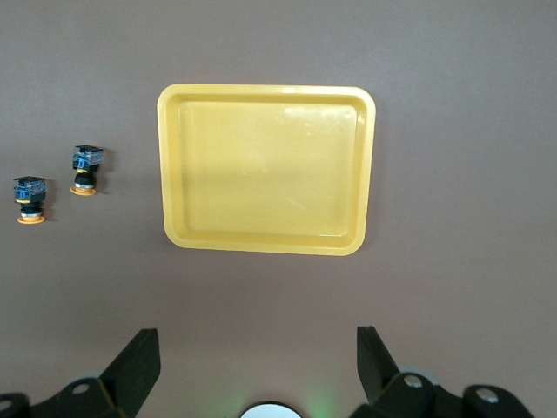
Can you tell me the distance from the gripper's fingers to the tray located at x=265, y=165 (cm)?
41.2 cm
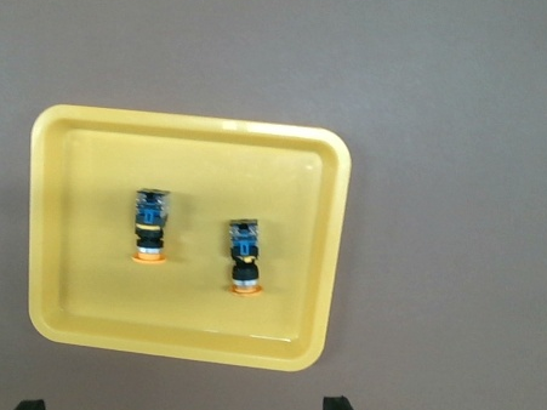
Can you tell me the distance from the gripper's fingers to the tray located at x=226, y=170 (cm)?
36.9 cm
